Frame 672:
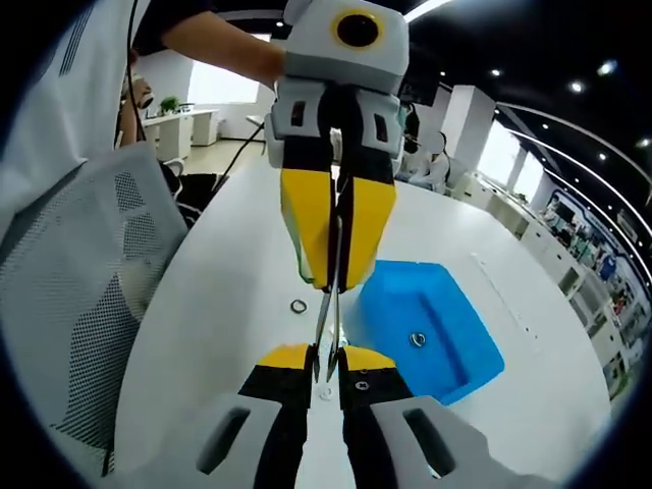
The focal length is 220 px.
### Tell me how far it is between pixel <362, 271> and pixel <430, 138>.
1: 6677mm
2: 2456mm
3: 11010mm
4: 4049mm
2

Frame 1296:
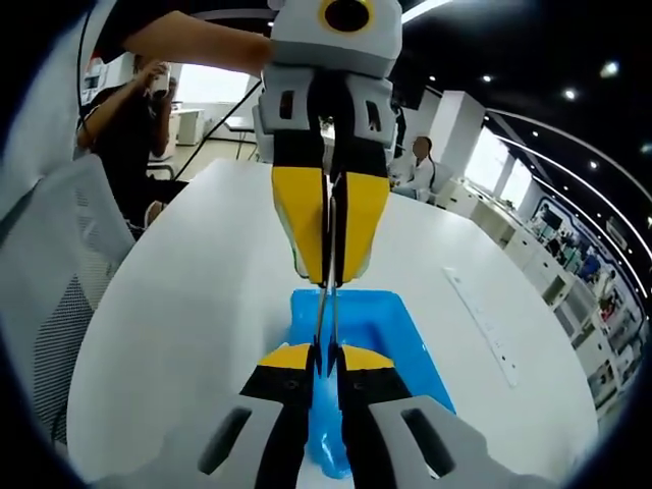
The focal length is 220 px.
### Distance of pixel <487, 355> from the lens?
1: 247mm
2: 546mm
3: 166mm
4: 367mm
1

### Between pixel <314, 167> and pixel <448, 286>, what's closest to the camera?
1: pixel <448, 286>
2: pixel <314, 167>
2

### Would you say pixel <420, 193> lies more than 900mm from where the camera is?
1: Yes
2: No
1

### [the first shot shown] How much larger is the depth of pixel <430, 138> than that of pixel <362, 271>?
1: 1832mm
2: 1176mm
1

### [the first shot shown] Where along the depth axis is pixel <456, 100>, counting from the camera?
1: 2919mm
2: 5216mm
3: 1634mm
1

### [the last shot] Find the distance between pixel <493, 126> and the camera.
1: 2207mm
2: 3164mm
2

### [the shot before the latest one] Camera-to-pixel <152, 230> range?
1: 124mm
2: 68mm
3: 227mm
3

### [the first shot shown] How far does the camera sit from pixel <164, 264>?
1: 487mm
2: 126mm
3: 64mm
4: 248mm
4

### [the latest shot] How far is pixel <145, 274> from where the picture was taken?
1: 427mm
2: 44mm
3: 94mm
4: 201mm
4

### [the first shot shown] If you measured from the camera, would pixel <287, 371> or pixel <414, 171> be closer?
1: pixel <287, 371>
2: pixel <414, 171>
1

